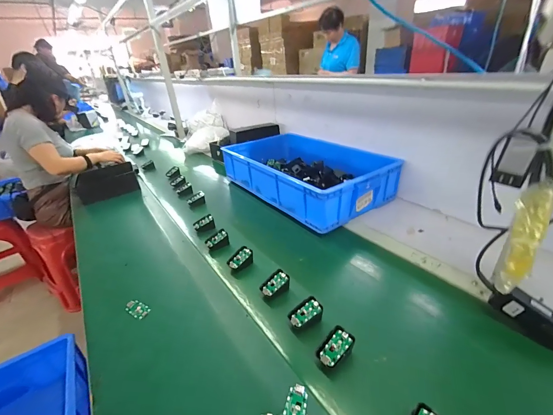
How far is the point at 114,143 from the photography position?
1.97 meters

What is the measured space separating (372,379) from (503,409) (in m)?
0.28

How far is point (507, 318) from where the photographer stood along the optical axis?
1.635ft

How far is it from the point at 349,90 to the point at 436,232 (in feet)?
2.10

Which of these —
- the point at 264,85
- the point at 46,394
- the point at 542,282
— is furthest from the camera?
the point at 264,85

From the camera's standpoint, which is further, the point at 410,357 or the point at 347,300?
the point at 347,300

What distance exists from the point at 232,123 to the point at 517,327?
1833mm

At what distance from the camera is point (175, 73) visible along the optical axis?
6.188ft

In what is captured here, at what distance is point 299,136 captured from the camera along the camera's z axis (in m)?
1.24

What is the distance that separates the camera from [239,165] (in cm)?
113.2

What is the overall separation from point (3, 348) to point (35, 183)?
0.94 m

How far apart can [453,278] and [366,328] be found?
0.27 m

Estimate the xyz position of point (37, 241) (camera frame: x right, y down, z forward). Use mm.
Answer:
(-1314, 188, 1478)

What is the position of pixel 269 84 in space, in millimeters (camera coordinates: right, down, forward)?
(-35, -647, 1416)

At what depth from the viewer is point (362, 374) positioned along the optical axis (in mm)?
737

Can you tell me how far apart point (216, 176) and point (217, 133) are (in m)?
0.28

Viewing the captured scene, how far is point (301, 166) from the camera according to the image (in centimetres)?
113.7

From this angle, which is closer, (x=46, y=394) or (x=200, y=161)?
(x=46, y=394)

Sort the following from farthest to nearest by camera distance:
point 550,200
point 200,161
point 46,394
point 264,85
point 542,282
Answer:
1. point 200,161
2. point 264,85
3. point 46,394
4. point 542,282
5. point 550,200

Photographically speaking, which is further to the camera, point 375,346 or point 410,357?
point 375,346

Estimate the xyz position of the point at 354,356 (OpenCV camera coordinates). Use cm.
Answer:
(21.9, 42.2, 76.1)

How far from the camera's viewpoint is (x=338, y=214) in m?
0.81

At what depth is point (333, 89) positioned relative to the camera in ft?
3.71
